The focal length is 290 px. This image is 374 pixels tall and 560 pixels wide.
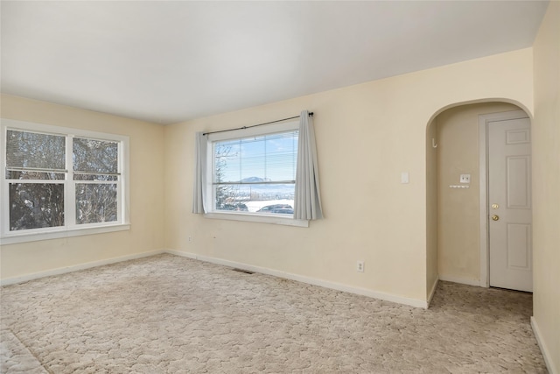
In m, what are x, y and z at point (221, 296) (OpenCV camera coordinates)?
(-0.67, 1.27, 3.41)

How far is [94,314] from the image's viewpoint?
292 cm

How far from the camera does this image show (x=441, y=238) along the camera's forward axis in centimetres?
398

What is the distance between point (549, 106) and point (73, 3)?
324cm

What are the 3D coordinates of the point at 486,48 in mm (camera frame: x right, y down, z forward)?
(1801, -1208, 2578)

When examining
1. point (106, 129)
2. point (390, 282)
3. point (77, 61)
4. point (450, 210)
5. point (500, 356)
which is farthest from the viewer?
point (106, 129)

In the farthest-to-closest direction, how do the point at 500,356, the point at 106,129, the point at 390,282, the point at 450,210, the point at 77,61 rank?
1. the point at 106,129
2. the point at 450,210
3. the point at 390,282
4. the point at 77,61
5. the point at 500,356

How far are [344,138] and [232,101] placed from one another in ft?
5.46

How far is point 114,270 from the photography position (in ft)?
14.6

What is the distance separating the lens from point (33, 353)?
2.25 m

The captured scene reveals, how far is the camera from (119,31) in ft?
7.39

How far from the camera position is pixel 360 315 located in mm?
2881

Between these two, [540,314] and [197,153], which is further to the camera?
[197,153]

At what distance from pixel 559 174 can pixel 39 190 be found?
5.53 m

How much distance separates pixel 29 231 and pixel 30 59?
2.47 metres

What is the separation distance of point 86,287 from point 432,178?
4.50 metres

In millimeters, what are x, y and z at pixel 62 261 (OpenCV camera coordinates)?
(-3196, 1093, 4336)

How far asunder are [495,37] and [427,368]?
8.49 ft

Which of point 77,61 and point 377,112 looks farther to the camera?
point 377,112

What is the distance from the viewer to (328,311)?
299cm

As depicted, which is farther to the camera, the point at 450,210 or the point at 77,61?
the point at 450,210

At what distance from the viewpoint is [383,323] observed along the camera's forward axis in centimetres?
272

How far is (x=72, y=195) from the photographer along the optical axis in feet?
14.5
